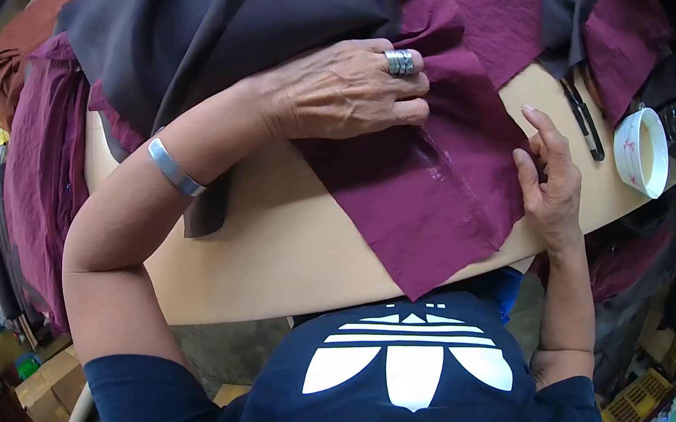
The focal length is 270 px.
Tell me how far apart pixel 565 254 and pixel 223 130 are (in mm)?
294

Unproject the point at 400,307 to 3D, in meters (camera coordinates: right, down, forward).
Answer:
(0.058, 0.091, 0.232)

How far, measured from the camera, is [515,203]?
20.6 cm

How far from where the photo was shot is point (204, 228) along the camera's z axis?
23.1 cm

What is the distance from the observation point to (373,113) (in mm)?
159

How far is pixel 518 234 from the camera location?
20.9cm

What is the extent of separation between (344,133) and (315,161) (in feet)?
0.161

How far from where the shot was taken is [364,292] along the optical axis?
242 millimetres

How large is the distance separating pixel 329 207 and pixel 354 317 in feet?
0.332

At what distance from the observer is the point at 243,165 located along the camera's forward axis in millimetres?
214

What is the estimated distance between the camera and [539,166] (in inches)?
6.94

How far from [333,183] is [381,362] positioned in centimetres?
15.0

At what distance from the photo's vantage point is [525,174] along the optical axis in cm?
18.0

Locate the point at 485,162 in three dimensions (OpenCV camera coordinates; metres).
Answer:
(0.125, -0.042, 0.198)

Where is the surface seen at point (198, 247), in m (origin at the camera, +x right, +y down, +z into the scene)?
(-0.141, 0.036, 0.238)

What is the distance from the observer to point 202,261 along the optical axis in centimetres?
24.3
